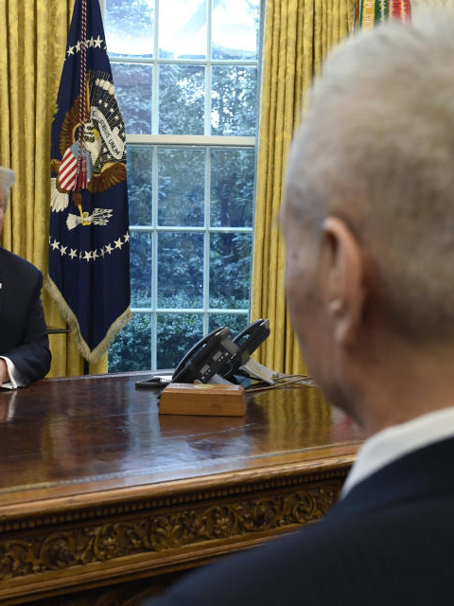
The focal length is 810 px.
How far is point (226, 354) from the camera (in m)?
2.654
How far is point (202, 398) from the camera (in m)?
2.332
